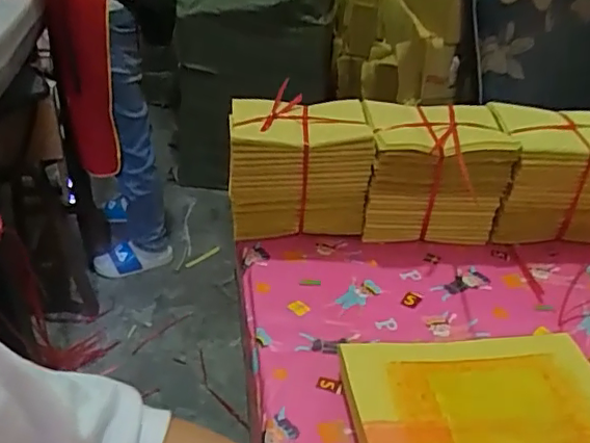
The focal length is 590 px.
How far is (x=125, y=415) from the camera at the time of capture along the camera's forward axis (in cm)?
28.5

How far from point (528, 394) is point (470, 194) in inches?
10.08

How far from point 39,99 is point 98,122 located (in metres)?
0.273

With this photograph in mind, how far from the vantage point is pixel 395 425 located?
46.7 centimetres

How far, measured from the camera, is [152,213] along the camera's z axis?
5.581ft

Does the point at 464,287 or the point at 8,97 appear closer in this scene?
the point at 464,287

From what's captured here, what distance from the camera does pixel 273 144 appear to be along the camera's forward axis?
0.664 meters

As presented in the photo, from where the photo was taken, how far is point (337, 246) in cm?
71.5

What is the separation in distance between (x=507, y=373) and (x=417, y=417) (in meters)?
0.107

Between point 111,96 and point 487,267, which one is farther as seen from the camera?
point 111,96

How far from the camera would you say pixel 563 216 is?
71.1 centimetres

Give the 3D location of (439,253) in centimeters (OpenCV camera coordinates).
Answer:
(17.5, 3.8, 71.3)

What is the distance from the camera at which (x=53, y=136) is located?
137.5cm

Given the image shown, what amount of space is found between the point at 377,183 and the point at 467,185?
0.343 ft

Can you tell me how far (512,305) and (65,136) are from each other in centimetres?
148.9

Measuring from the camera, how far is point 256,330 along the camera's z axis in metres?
0.599

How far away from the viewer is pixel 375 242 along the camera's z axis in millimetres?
727

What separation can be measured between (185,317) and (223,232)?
1.238ft

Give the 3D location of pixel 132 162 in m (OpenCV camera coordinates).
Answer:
(-0.443, -0.159, 1.605)

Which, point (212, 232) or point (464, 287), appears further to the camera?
point (212, 232)

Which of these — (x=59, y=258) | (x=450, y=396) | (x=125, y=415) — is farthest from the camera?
(x=59, y=258)

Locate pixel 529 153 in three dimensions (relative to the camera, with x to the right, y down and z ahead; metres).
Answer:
(0.261, -0.076, 0.663)

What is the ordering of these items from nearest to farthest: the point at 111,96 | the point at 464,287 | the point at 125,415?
1. the point at 125,415
2. the point at 464,287
3. the point at 111,96
